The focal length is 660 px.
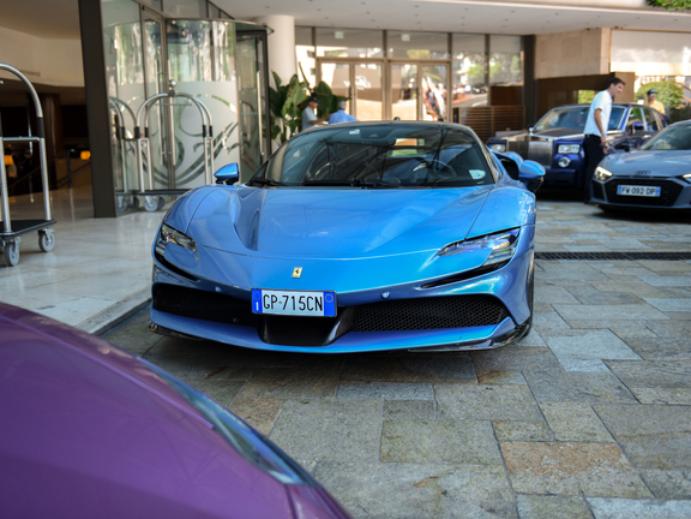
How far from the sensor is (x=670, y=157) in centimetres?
788

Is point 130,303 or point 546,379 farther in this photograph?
point 130,303

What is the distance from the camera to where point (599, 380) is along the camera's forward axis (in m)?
2.83

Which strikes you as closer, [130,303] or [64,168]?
[130,303]

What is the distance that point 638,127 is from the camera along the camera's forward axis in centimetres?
1075

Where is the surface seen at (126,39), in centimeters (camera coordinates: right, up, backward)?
(-301, 302, -895)

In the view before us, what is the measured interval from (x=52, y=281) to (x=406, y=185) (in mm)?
2639

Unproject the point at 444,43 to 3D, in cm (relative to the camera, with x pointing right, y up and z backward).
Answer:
(313, 682, -2083)

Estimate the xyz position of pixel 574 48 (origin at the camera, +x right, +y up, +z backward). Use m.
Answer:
(7.35, 6.78, -21.26)

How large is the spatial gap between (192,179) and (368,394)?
326 inches

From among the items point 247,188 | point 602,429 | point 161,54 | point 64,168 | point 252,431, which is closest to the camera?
point 252,431

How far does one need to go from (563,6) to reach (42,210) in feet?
46.3

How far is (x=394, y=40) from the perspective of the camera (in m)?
20.1

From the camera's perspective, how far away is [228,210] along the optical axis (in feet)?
10.7

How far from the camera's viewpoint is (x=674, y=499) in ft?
6.14

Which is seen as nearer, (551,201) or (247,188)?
(247,188)

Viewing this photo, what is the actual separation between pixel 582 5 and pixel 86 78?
1413cm

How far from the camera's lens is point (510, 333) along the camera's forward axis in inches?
111

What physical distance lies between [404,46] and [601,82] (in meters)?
6.32

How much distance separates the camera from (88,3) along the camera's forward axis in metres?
7.89

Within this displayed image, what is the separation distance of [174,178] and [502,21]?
12.5 metres

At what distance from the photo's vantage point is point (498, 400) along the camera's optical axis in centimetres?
263

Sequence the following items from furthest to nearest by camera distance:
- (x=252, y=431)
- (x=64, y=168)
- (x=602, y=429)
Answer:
(x=64, y=168)
(x=602, y=429)
(x=252, y=431)
